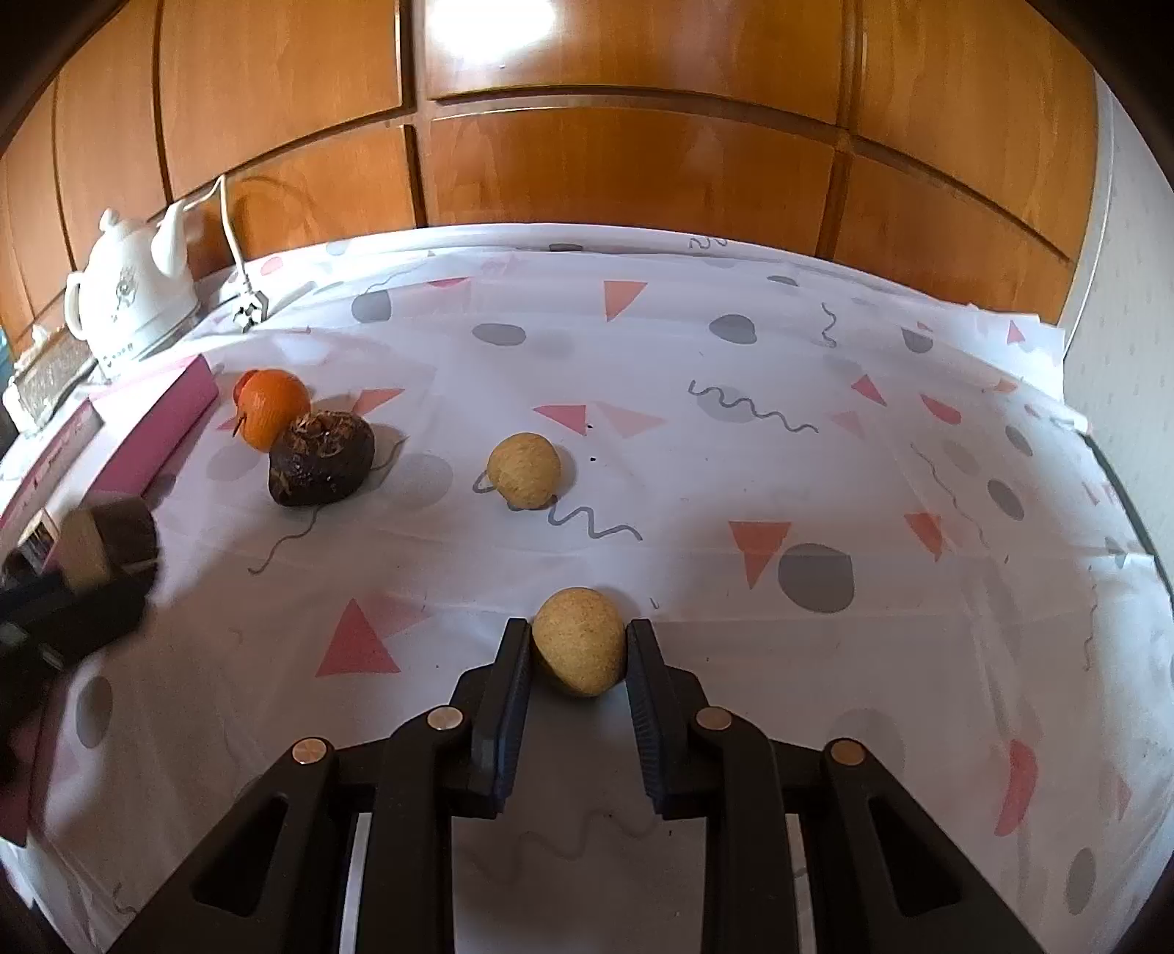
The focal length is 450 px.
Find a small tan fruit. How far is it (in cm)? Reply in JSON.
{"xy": [579, 649], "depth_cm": 10.8}
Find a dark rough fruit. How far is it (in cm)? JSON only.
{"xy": [321, 458], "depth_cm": 15.1}
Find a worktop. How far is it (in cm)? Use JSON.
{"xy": [734, 478], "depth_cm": 17.4}
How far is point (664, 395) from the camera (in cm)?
21.3
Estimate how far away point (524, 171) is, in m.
0.321
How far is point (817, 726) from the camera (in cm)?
10.6
